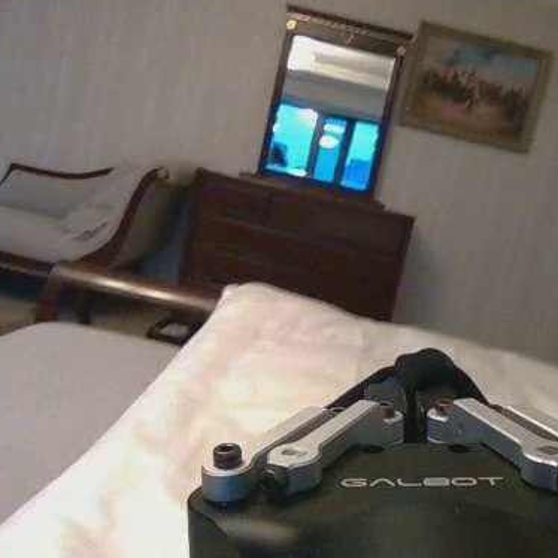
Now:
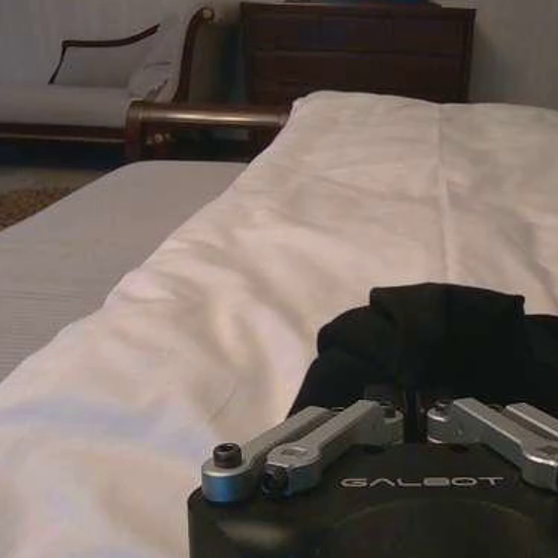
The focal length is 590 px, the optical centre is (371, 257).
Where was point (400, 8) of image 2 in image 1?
[347, 202]
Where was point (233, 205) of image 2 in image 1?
[123, 459]
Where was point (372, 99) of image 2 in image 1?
[300, 307]
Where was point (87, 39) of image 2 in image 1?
[35, 166]
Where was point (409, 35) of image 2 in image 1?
[351, 228]
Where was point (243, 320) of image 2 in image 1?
out of view
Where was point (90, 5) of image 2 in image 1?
[49, 136]
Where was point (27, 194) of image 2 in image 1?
out of view
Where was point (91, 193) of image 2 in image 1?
out of view
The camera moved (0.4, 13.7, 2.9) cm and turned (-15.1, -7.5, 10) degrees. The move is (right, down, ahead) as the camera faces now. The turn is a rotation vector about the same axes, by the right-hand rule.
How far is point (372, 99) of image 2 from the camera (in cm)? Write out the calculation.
Match in image 1: (300, 307)
Lens distortion: small
With the camera's turn undone = (300, 307) rotated by (15.1, 7.5, -10) degrees = (373, 156)
Parallax in y = 156 − 99 = 57 px
Pixels from centre = 156 − 257 = -101 px
Depth = (focal length × move down − pixels from centre × move ahead) ÷ parallax = (590 × 13.7 − (-101) × 2.9) ÷ 57 = (8083 − (-292.9)) ÷ 57 = 8375.9 ÷ 57 = 146.9 cm
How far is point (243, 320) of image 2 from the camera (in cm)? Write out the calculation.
Match in image 1: out of view, so can't triangulate
Estimated depth ≈ 42.5 cm
